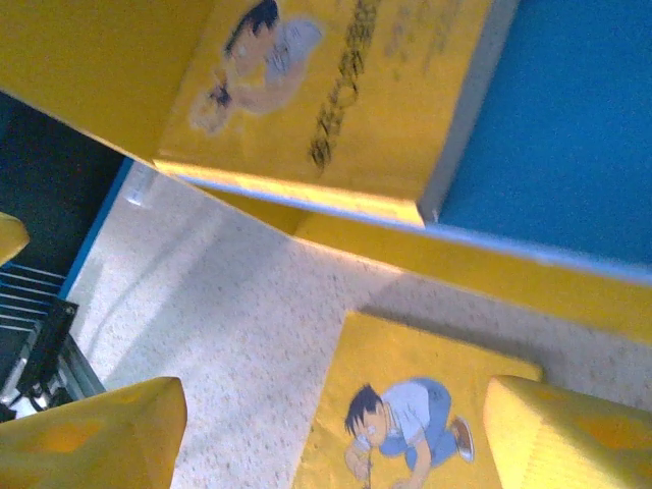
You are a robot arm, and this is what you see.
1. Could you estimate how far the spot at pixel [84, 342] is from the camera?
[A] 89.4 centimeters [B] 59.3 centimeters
B
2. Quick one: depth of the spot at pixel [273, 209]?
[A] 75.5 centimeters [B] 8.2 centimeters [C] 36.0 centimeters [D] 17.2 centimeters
C
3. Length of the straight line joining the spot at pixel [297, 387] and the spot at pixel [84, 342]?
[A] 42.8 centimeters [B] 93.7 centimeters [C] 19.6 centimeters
A
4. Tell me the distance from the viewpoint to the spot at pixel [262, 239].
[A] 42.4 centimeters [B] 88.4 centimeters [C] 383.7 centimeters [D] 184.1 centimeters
A
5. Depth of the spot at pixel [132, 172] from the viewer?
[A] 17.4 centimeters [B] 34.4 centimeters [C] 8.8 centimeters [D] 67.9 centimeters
D
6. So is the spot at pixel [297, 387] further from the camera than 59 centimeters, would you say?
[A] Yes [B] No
B
